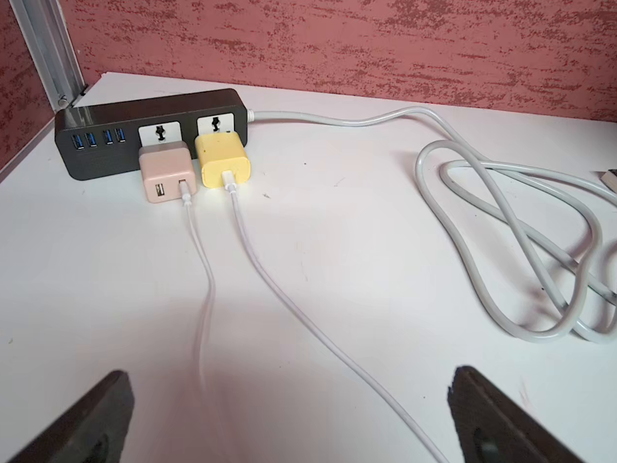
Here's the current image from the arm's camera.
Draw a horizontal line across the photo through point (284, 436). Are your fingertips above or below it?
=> above
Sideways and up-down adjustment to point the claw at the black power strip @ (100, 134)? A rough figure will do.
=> left by 154 millimeters / up by 10 millimeters
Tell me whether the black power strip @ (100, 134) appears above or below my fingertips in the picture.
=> above
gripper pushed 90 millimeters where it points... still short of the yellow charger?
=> yes
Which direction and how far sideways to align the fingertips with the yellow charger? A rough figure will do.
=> left by 61 millimeters
